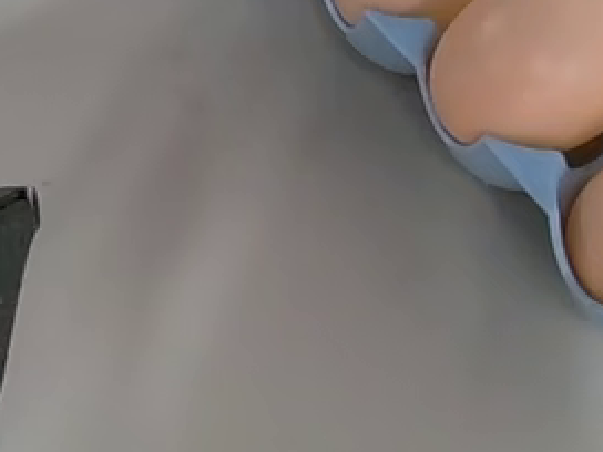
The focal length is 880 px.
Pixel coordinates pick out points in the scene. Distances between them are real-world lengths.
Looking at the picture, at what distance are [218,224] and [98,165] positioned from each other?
3.7 centimetres

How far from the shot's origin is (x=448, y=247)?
0.207 metres

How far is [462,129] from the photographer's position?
7.82 inches

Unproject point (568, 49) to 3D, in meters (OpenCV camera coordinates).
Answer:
(0.059, -0.039, 0.191)

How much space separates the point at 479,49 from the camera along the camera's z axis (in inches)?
7.70

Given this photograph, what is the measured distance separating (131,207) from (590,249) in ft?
0.349

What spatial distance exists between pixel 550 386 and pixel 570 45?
73 millimetres

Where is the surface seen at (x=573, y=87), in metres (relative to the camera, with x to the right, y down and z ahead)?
(0.060, -0.030, 0.191)

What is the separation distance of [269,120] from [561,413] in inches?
4.17

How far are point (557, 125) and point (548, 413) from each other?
0.061m

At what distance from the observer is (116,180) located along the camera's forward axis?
0.721 ft

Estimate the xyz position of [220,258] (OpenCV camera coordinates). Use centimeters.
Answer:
(-1.9, 0.7, 20.4)

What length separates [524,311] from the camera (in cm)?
19.6

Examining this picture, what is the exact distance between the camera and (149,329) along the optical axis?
0.192m

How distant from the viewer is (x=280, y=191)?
0.717ft

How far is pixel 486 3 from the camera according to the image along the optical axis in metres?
0.199

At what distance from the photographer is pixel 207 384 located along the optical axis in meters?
0.184
